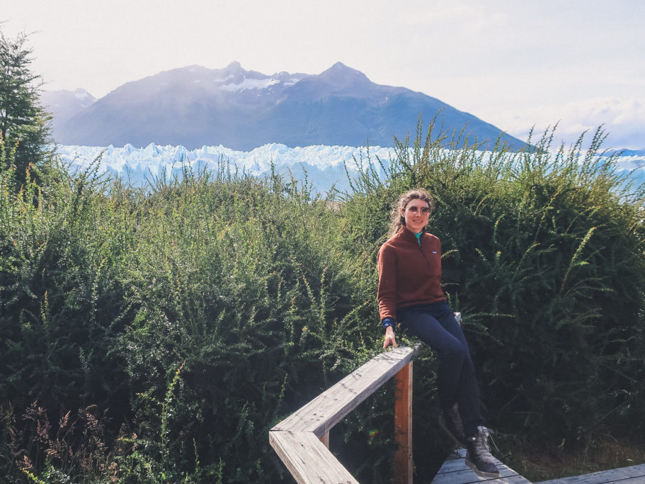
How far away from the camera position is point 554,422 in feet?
14.4

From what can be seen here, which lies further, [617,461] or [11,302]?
[617,461]

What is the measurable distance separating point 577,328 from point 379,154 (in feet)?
117

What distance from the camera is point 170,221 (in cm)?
476

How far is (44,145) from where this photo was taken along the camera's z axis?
33.7 ft

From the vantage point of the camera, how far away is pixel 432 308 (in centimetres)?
351

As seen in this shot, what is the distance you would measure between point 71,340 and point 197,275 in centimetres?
113

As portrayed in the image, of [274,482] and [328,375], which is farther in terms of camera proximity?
[328,375]

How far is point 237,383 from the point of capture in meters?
3.18

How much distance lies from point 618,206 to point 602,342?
5.22 feet

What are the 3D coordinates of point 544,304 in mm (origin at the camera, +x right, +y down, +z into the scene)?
(2230, 627, 4481)

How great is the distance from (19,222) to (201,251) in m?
1.86

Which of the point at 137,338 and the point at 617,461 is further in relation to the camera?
the point at 617,461

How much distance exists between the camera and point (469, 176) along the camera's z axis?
17.0 ft

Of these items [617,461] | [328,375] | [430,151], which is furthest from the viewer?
[430,151]

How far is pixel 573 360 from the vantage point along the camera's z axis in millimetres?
4457

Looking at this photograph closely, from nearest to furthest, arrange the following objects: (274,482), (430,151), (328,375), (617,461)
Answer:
(274,482) → (328,375) → (617,461) → (430,151)

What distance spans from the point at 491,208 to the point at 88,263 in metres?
4.06

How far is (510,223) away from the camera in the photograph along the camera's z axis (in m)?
4.76

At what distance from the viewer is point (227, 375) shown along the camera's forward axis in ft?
10.1

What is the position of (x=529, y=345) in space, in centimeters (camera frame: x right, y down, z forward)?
(207, 103, 445)

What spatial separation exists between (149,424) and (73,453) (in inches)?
23.1

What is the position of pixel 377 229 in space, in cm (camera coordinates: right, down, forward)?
(69, -15, 555)
